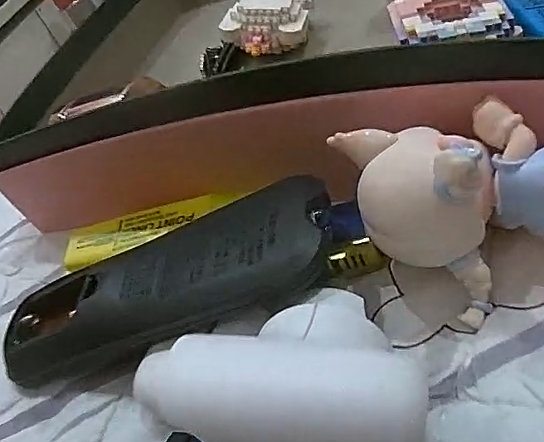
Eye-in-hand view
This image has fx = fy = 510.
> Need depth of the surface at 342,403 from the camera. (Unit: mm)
Roughly 92 millimeters.
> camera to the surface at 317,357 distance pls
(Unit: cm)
10.0 centimeters or so.
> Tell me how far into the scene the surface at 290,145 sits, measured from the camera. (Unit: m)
The surface at 290,145 sits about 0.170 meters away.
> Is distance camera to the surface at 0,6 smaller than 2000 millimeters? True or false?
true
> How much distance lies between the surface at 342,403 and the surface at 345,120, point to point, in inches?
Around 3.6 inches, point to point.
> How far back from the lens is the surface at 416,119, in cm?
That's 14.8 centimeters.
